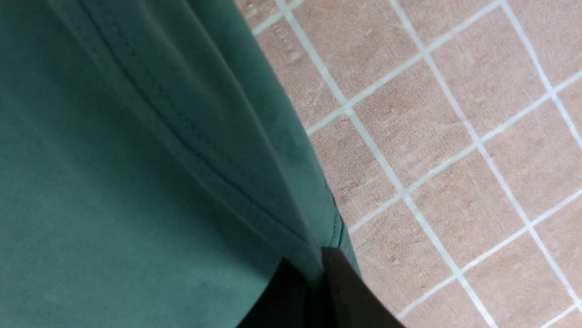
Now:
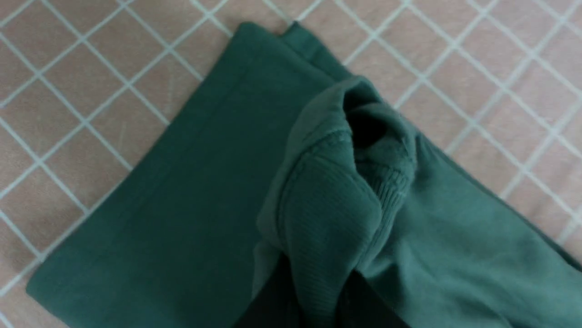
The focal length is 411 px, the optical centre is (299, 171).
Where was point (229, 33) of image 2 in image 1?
out of view
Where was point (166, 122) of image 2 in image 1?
out of view
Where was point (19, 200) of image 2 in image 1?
out of view
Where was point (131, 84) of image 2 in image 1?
out of view
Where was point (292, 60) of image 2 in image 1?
out of view
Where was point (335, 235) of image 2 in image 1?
moved
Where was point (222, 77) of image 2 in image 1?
out of view
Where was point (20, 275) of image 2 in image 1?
out of view
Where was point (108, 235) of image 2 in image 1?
out of view
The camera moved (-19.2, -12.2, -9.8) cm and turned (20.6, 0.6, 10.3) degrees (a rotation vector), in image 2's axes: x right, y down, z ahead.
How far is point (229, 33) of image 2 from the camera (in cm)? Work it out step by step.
Match in image 1: out of view, so can't triangulate
Estimated depth ≈ 30.7 cm
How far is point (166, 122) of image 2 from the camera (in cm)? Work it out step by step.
Match in image 1: out of view, so can't triangulate
Estimated depth ≈ 29.0 cm
